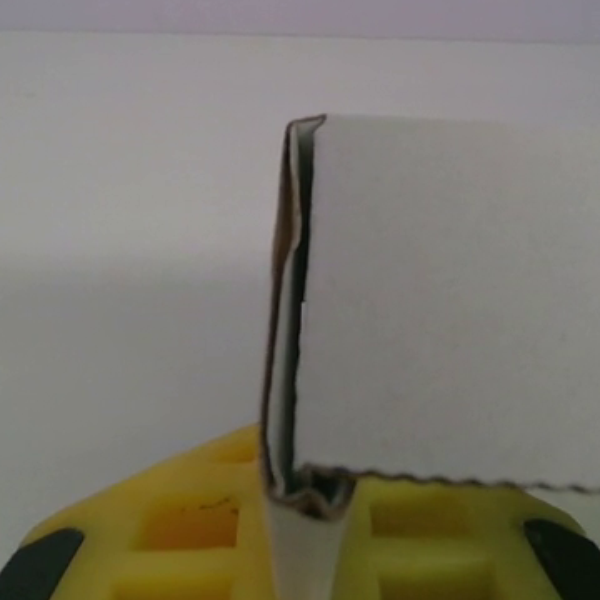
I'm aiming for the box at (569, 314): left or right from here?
right

